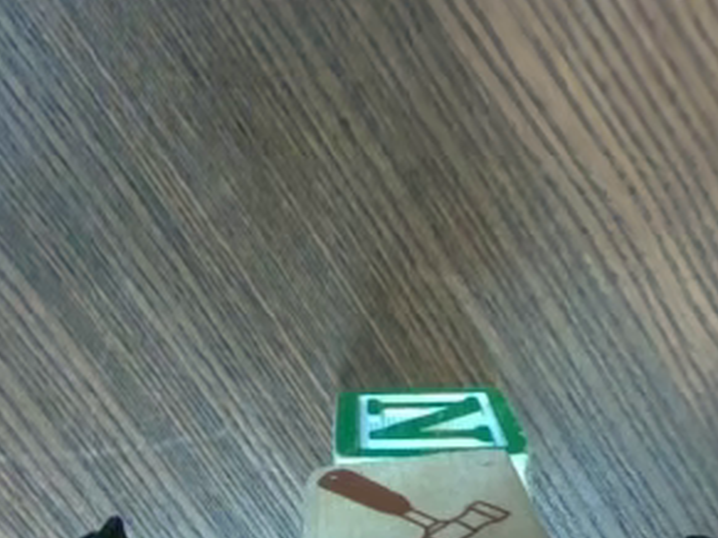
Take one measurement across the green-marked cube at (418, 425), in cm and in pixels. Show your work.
Actual size ≈ 3.1 cm
Edges: (337, 419), (524, 434)
Apparent size = √((524 - 337)² + (434 - 419)²) = 188 px
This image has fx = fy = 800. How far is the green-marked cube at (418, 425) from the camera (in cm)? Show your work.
Distance from the camera = focal length · actual size / apparent size = 800 · 3.1 / 188 = 13.2 cm
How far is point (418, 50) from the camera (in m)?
0.133
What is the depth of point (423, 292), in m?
0.142
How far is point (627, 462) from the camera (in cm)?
15.2
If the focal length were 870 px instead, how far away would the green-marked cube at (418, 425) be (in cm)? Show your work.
Distance from the camera = focal length · actual size / apparent size = 870 · 3.1 / 188 = 14.3 cm
